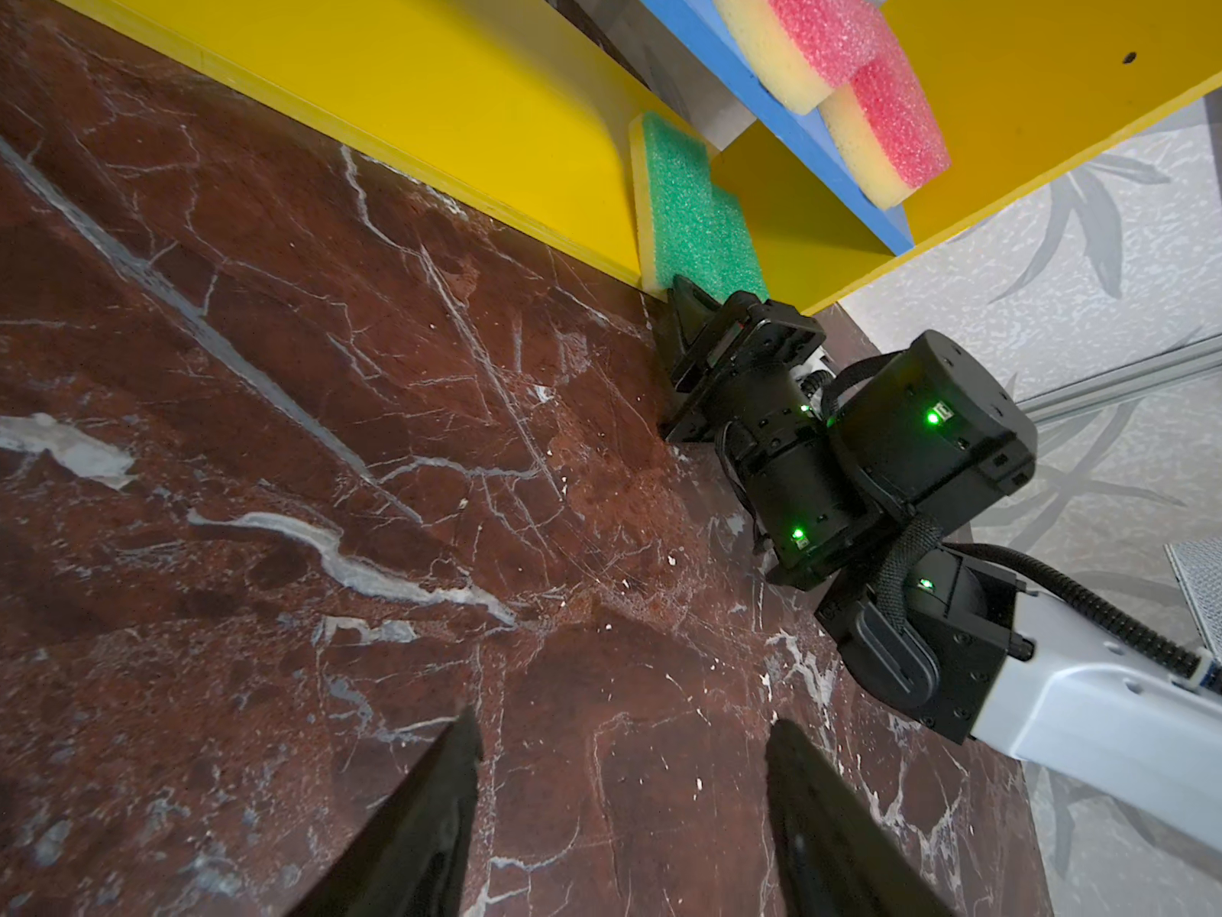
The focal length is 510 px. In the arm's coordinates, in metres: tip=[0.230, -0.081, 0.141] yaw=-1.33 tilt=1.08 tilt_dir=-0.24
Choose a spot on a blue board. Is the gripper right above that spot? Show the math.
Blue board: pixel (708, 49)
Spot straight below the gripper: (367, 735)
Gap right in the picture ≈ 0.047 m
Gap up in the picture ≈ 0.250 m
Picture right, in the arm's axes = (cos(yaw), sin(yaw)) = (cos(-1.33), sin(-1.33)) = (0.238, -0.971)
Picture up, in the arm's axes = (-sin(yaw), cos(yaw)) = (0.971, 0.238)
Move = gap right * picture right + gap up * picture up = 0.047 * (0.238, -0.971) + 0.250 * (0.971, 0.238) = (0.254, 0.014) m
Goal = tip + move = (0.230, -0.081) + (0.254, 0.014) = (0.484, -0.067) m
Distance to move = sqrt(0.254^2 + 0.014^2) = 0.254 m
Lined up (within 0.02 m)? 0.254 >= 0.02, so no
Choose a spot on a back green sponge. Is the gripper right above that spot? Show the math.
Back green sponge: pixel (693, 227)
Spot straight below the gripper: (367, 735)
Gap right in the picture ≈ 0.162 m
Gap up in the picture ≈ 0.321 m
Picture right, in the arm's axes = (cos(yaw), sin(yaw)) = (cos(-1.33), sin(-1.33)) = (0.238, -0.971)
Picture up, in the arm's axes = (-sin(yaw), cos(yaw)) = (0.971, 0.238)
Move = gap right * picture right + gap up * picture up = 0.162 * (0.238, -0.971) + 0.321 * (0.971, 0.238) = (0.350, -0.081) m
Goal = tip + move = (0.230, -0.081) + (0.350, -0.081) = (0.580, -0.162) m
Distance to move = sqrt(0.350^2 + (-0.081)^2) = 0.359 m
Lined up (within 0.02 m)? 0.359 >= 0.02, so no
